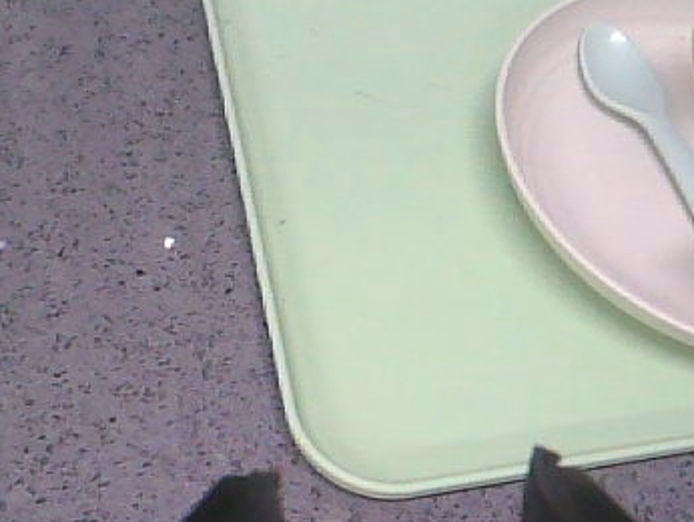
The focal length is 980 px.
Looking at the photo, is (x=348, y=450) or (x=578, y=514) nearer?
(x=578, y=514)

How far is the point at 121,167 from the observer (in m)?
0.380

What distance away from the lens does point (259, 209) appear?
1.220 feet

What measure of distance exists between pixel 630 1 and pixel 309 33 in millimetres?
144

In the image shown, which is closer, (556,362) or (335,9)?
(556,362)

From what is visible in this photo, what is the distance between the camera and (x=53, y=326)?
0.335 m

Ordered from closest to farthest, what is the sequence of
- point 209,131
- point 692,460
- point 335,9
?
1. point 692,460
2. point 209,131
3. point 335,9

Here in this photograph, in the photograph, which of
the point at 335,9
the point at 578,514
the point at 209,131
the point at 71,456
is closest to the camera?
the point at 578,514

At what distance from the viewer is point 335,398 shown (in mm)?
329

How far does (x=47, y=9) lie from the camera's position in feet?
1.396

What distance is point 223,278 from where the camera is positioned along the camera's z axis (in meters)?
0.355

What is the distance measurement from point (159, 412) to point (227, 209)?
88 millimetres

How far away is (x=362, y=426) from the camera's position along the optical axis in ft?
1.062

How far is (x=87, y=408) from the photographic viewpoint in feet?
1.044

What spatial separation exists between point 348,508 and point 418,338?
69 millimetres

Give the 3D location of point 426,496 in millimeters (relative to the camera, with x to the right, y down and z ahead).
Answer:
(26, 76, 314)

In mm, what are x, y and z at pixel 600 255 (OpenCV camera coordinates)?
(97, -2, 371)

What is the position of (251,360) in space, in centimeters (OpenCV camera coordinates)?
(-3.2, 3.4, 33.6)

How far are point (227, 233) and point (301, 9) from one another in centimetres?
12.8

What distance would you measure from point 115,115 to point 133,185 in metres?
0.036

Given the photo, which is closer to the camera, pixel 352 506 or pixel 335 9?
pixel 352 506

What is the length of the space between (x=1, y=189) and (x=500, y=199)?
0.188 m

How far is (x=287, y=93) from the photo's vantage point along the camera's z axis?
0.411 meters
